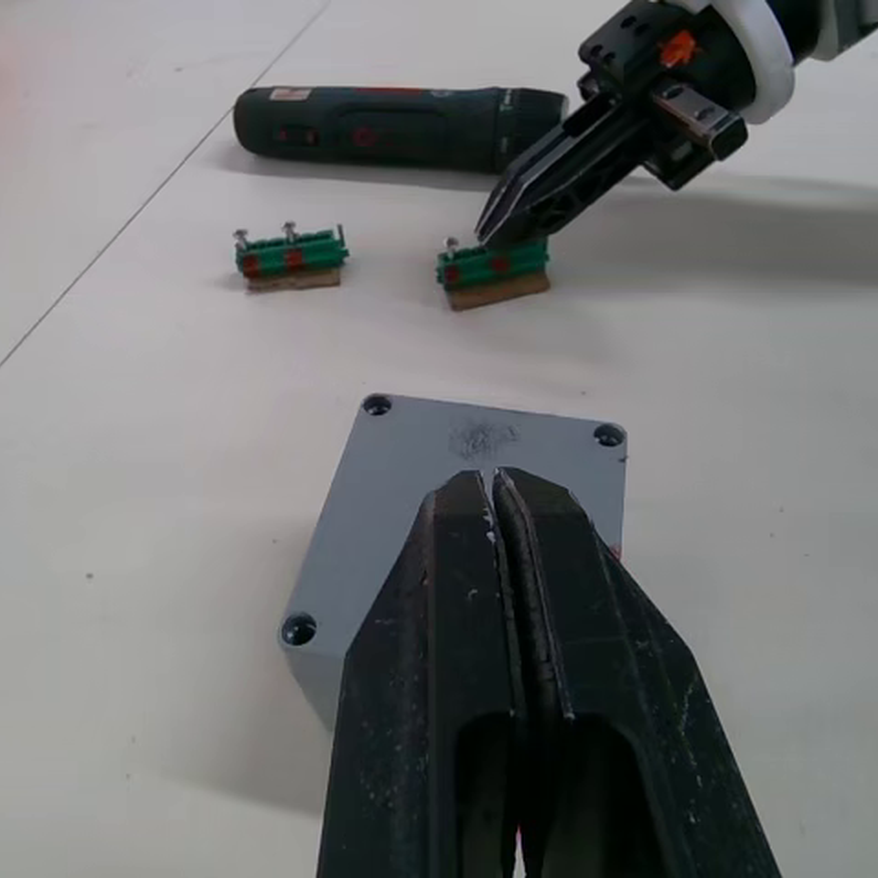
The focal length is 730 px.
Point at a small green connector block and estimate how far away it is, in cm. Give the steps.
Position in the image: (478, 275)
Edges: (438, 275), (546, 275)
Size in pixels = 546 − 438 = 108 px
Actual size ≈ 4.7 cm
Depth = focal length × actual size ÷ size in pixels = 730 × 4.7 ÷ 108 = 31.8 cm
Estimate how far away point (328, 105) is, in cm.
35.3
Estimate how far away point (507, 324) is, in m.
0.298
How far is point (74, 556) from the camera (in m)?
0.245
